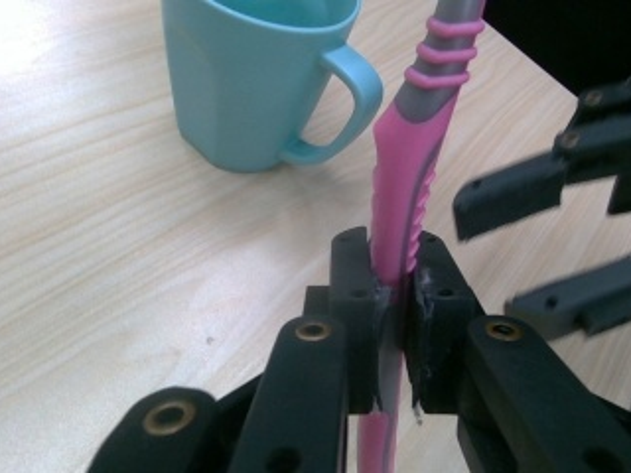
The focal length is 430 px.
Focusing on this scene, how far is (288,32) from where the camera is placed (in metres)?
0.164

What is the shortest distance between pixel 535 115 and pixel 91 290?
0.373 meters

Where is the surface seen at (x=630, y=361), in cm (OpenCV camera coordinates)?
(20.2, 8.1, 26.0)

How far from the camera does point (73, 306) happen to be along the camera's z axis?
18.9cm

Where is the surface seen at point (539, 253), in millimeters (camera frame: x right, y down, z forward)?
(155, 12, 286)

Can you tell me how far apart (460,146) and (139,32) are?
0.778 feet

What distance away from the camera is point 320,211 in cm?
25.0

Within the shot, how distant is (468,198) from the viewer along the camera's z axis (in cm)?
14.3

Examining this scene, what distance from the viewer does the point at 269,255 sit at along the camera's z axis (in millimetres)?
227

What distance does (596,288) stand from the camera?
0.372 ft

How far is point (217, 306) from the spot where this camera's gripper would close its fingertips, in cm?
11.6

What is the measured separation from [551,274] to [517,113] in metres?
0.162

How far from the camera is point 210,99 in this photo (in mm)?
200

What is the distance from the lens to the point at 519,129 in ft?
1.164

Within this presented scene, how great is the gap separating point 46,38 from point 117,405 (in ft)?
0.716

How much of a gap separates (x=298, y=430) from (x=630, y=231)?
0.380 metres

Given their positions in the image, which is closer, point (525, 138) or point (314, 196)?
point (314, 196)

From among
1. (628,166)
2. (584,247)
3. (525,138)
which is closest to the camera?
(628,166)

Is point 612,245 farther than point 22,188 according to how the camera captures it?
Yes

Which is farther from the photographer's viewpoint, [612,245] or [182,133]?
[612,245]

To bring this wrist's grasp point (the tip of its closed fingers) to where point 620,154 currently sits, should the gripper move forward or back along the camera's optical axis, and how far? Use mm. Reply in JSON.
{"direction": "forward", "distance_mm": 29}

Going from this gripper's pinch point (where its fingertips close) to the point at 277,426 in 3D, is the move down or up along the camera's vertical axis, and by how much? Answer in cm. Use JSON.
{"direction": "down", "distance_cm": 1.6}

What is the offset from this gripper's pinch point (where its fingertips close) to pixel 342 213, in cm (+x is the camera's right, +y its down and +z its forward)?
(-0.1, -2.0, 14.2)

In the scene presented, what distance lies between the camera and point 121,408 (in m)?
0.174

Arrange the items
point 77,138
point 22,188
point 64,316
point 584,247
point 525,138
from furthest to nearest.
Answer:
point 525,138, point 584,247, point 77,138, point 22,188, point 64,316

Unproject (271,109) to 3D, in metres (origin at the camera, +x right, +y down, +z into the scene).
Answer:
(-0.020, -0.059, 0.200)

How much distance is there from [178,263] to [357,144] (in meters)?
0.143
